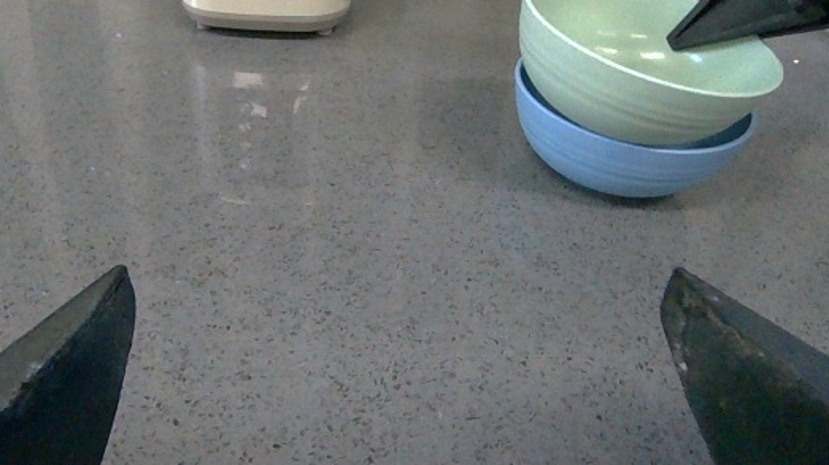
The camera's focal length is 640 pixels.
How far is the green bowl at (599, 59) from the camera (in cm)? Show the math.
Real span ≈ 12.3 cm
Edge pixels: (519, 22), (757, 102)
Span in the image = √((757 − 519)² + (102 − 22)²) = 251 px
Depth = focal length × real span / span in the image = 640 × 12.3 / 251 = 31.4 cm
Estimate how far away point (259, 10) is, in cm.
53.5
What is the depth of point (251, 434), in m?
0.239
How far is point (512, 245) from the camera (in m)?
0.335
